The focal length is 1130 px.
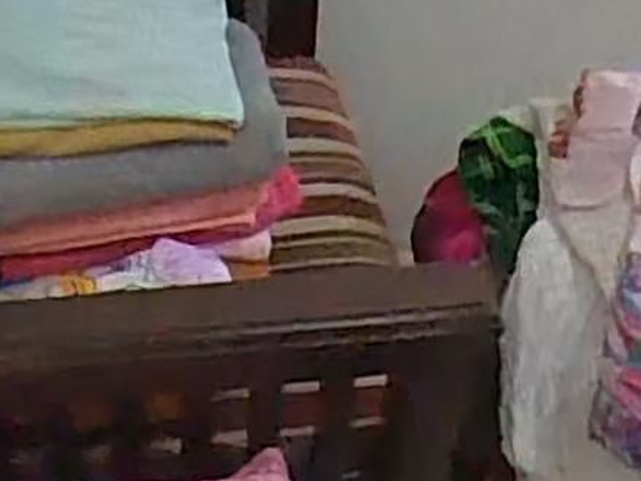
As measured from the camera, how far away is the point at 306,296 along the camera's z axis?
2.537ft

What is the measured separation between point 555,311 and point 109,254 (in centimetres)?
39.9

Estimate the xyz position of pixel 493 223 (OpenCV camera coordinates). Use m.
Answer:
(0.161, -0.014, 1.091)

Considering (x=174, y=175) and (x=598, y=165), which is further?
(x=598, y=165)

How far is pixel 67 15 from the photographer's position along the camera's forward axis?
0.89 m

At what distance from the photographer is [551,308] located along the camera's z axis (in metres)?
1.03

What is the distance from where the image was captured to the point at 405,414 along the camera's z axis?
3.081 feet

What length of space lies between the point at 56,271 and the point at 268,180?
190mm

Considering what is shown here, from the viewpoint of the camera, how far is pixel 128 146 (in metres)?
0.85

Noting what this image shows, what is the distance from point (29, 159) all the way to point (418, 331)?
31.9 centimetres

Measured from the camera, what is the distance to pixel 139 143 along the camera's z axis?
0.85 metres

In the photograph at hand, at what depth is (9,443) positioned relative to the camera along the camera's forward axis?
87.8 centimetres

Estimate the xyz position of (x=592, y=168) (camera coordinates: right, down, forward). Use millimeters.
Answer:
(236, -61, 1029)

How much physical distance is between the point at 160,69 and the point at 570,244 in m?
0.39

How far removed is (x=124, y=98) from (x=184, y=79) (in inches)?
2.18

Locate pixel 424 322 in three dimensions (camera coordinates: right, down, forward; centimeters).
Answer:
(7.1, 5.7, 78.3)

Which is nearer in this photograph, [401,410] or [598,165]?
[401,410]

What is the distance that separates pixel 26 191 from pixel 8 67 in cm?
9.4

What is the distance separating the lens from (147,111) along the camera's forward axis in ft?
2.75

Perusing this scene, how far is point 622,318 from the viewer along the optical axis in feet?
3.08
